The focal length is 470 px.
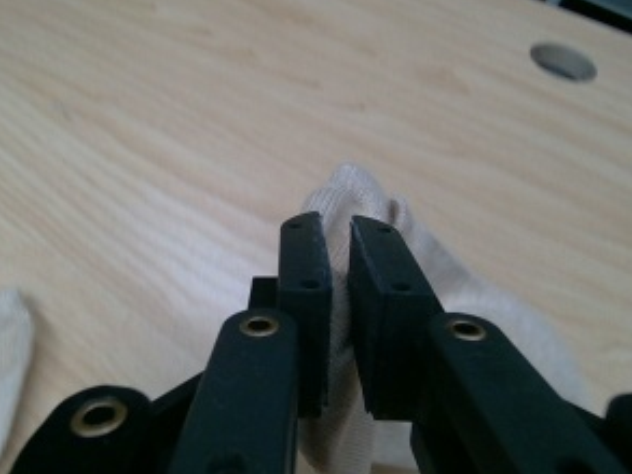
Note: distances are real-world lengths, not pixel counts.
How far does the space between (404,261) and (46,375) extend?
146 mm

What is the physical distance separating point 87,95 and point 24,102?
0.105 feet

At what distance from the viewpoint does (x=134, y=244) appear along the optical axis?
201mm

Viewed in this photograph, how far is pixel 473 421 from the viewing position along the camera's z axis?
0.175ft

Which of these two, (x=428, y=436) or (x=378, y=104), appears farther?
(x=378, y=104)

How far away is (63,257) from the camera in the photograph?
0.192 m

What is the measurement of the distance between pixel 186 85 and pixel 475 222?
7.08 inches

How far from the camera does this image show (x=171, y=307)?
18.6 cm

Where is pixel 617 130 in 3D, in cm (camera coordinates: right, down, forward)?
(19.5, -6.9, 31.0)

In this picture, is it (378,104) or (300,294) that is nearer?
(300,294)

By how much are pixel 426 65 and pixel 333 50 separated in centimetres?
6.4

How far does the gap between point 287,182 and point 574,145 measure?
0.184 metres

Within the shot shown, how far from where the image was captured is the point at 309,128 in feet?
0.870

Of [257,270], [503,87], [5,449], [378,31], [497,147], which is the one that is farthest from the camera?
[378,31]

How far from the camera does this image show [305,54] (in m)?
0.310

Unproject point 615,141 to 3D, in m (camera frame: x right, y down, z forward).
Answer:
(0.189, -0.061, 0.303)

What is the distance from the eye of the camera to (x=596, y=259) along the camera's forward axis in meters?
0.238

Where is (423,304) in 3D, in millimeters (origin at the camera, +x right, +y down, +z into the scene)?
(16, 10, 71)

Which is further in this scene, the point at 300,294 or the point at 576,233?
the point at 576,233

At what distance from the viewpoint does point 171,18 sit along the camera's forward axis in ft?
1.032

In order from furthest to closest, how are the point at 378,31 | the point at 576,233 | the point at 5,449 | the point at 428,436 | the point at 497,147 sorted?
the point at 378,31 > the point at 497,147 > the point at 576,233 > the point at 5,449 > the point at 428,436

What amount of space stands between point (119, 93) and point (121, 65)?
2.8 centimetres

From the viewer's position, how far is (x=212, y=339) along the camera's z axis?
180 mm
